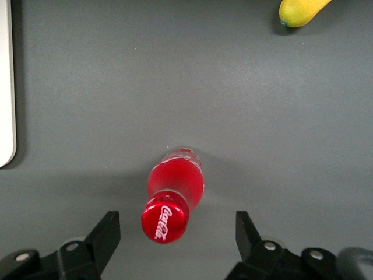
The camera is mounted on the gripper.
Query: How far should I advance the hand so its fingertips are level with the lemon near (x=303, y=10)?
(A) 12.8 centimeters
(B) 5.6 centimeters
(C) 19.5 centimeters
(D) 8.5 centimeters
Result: A
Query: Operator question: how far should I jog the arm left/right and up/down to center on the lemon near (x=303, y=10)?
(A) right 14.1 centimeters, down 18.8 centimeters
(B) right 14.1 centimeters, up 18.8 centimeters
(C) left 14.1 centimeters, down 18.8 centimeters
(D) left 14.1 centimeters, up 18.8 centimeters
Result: B
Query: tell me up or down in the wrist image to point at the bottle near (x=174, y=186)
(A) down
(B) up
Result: B
